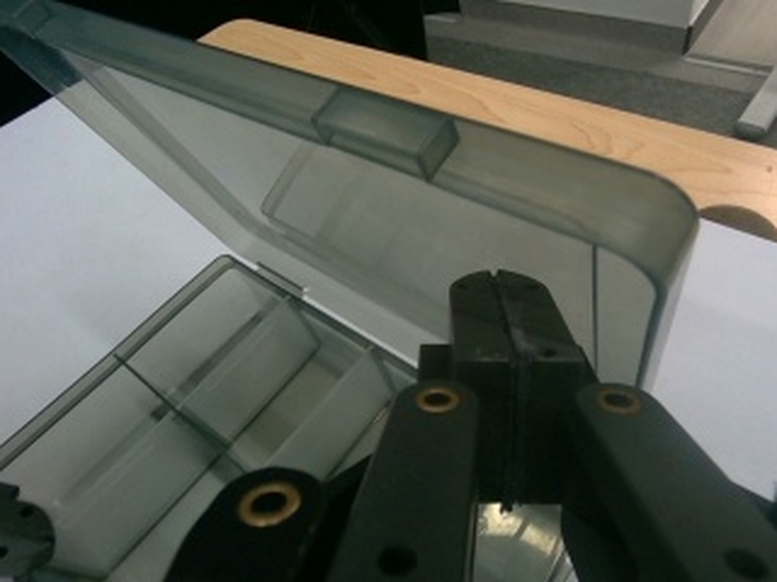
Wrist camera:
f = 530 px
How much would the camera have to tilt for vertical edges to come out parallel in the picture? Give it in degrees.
50
